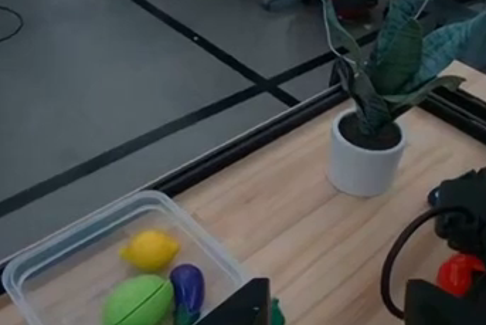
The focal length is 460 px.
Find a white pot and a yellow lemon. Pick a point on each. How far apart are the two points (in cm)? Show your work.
White pot: pixel (362, 168), depth: about 57.3 cm
Yellow lemon: pixel (150, 249), depth: about 47.4 cm
Gap in the image plane: about 25.1 cm
Depth gap = 57.3 - 47.4 = 9.9 cm
Total distance = sqrt(gap in the image plane^2 + depth gap^2) = sqrt(25.1^2 + 9.9^2) = 27.0 cm
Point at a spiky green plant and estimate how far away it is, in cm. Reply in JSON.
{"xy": [390, 80], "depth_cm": 50.6}
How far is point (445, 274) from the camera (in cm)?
50.4
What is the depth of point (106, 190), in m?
1.74
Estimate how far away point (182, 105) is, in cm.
215.5
